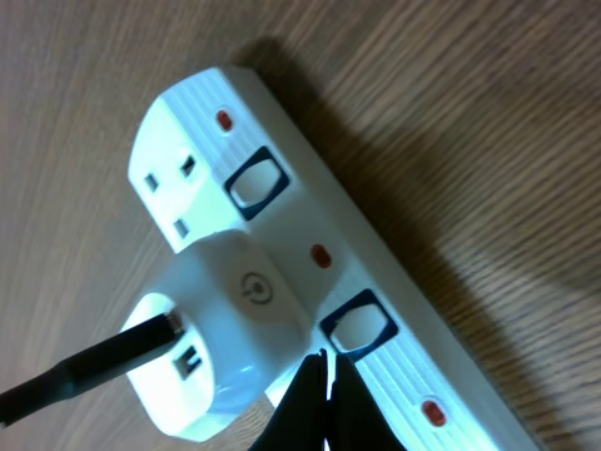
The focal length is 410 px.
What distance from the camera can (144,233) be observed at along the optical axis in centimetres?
22.2

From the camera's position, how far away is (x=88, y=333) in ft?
1.008

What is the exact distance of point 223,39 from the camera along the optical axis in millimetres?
154

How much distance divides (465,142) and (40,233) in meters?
0.319

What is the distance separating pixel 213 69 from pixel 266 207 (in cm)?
5.0

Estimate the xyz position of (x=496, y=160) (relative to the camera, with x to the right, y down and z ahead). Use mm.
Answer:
(52, -17, 103)

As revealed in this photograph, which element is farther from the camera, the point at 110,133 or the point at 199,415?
the point at 110,133

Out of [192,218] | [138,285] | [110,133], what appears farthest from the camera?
[138,285]

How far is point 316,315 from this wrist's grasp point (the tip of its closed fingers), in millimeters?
29

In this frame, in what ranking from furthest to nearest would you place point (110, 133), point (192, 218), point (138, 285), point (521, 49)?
1. point (138, 285)
2. point (110, 133)
3. point (192, 218)
4. point (521, 49)

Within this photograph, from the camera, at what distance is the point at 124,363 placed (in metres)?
0.098

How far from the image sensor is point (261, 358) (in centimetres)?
10.1

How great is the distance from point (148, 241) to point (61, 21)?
125mm

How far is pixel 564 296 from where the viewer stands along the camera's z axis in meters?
0.100

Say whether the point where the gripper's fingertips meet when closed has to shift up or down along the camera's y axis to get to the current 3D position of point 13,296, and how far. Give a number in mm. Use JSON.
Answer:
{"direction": "down", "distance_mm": 32}

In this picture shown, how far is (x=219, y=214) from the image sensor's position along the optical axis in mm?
139

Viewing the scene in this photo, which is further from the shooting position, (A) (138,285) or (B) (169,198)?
(A) (138,285)

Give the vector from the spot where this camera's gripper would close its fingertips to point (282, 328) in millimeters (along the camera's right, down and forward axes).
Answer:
(-11, -8, 10)

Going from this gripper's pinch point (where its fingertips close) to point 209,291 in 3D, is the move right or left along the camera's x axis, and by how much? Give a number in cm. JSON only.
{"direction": "left", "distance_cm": 2.9}

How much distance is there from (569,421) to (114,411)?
0.308 m

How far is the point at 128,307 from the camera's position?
25.5 centimetres

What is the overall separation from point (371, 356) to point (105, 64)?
0.189 metres

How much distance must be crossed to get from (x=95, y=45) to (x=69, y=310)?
0.663 feet

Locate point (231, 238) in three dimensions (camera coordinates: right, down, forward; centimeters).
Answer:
(-1.9, 0.4, 11.4)

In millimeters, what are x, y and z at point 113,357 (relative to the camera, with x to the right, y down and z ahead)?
(-43, 31, 97)

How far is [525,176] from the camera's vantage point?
0.327 ft

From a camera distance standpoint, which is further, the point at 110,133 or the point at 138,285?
the point at 138,285
